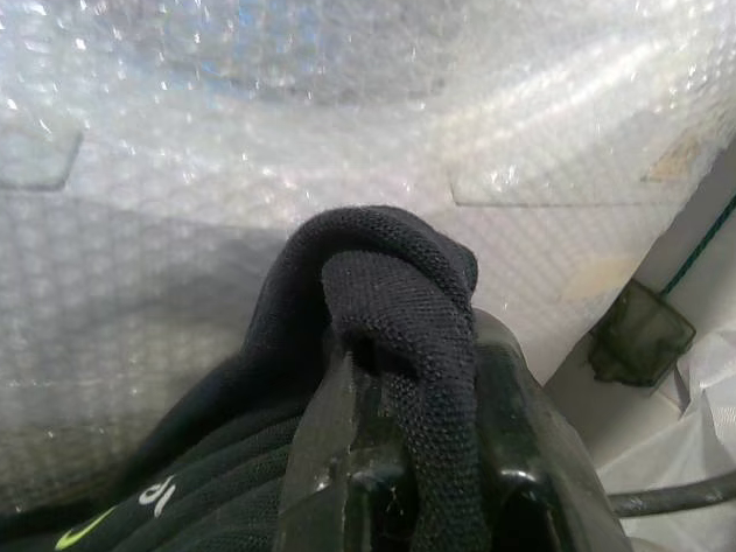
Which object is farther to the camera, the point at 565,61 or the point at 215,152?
the point at 565,61

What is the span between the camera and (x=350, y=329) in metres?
0.07

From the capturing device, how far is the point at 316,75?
0.500 ft

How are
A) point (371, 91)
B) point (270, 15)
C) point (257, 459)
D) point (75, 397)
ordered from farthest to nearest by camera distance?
point (75, 397), point (371, 91), point (270, 15), point (257, 459)

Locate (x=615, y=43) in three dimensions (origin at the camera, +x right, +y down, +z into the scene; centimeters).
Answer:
(10.6, -10.0, 20.0)

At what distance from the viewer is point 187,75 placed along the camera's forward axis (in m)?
0.14

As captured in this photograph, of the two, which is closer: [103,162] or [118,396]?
[103,162]

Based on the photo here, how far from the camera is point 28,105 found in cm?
13.3

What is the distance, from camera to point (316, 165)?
169mm

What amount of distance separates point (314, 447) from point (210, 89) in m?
0.12

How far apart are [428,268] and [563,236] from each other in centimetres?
20.8

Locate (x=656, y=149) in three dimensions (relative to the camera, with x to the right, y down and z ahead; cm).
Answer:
(15.3, -6.7, 24.6)

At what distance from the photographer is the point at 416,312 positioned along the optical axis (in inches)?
2.54

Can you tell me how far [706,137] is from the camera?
26.3cm

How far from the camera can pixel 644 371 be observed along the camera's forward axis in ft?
1.38

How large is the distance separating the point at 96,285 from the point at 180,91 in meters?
0.07

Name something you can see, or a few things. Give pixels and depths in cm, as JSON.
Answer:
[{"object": "knit cloth", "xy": [393, 348], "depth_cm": 6.2}]

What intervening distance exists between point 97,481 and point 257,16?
21.5 centimetres
